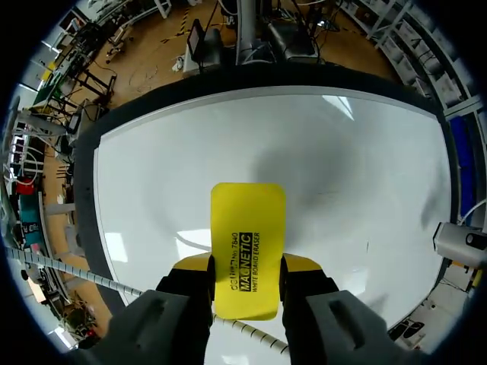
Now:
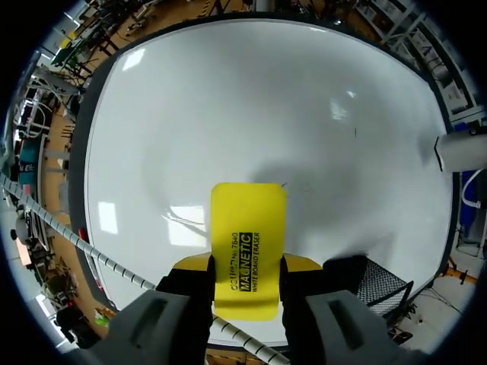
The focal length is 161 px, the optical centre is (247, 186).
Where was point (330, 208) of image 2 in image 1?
hidden
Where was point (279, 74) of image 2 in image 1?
[306, 208]
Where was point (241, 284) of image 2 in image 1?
moved
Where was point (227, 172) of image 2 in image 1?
hidden
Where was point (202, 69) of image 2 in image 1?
hidden
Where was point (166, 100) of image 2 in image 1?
[187, 245]
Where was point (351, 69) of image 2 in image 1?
[375, 166]
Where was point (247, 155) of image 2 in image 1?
hidden
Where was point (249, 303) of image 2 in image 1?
moved
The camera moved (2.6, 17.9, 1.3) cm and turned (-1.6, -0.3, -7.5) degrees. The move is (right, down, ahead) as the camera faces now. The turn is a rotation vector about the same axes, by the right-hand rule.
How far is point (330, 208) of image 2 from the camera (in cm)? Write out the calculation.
Match in image 1: hidden, so can't triangulate
Estimated depth ~ 16.7 cm
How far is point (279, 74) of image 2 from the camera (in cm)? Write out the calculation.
Match in image 1: (306, 208)
Lens distortion: too large to triangulate
Estimated depth ~ 17.1 cm
